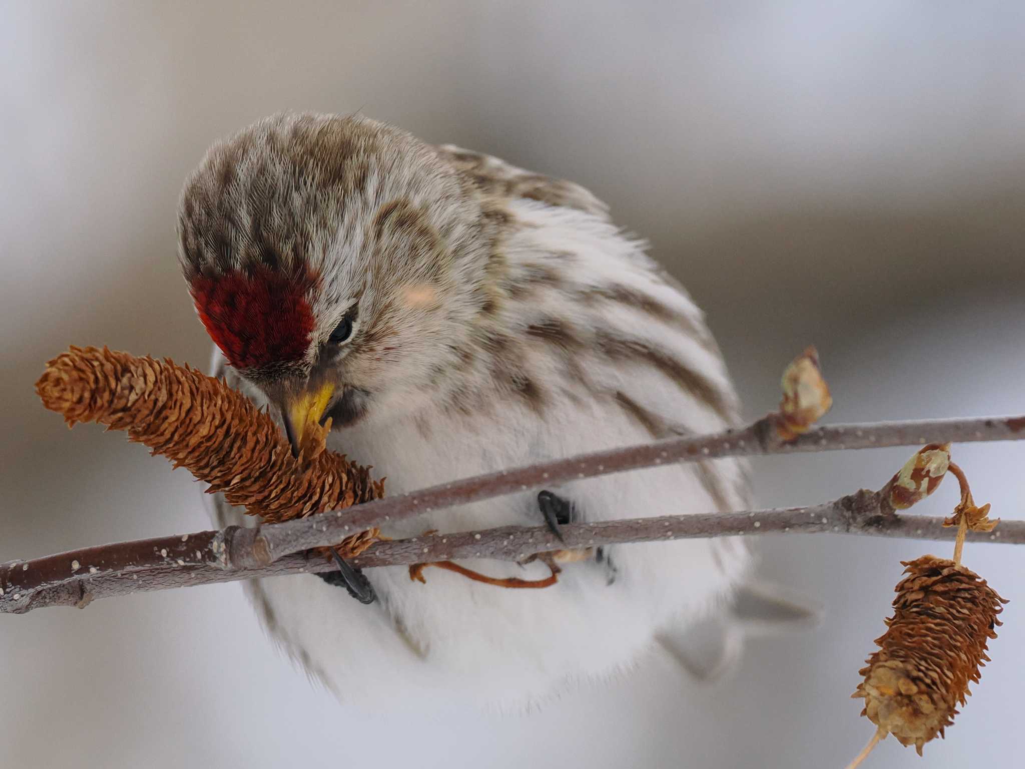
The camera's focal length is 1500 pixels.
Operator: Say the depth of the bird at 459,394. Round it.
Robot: approx. 13 centimeters
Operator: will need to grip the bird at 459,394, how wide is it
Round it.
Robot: approx. 6 centimeters
